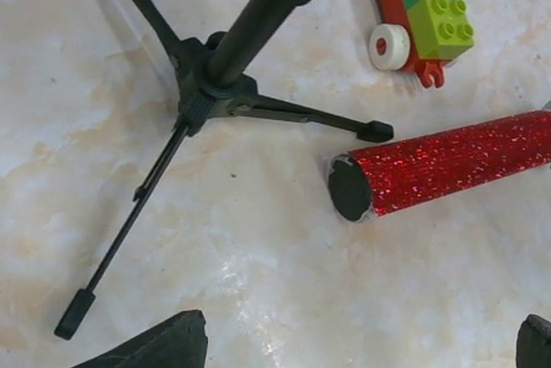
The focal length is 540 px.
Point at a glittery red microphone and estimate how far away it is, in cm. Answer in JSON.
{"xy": [453, 160], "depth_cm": 32.5}
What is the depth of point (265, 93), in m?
0.30
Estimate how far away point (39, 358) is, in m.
0.22
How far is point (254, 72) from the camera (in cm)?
30.0
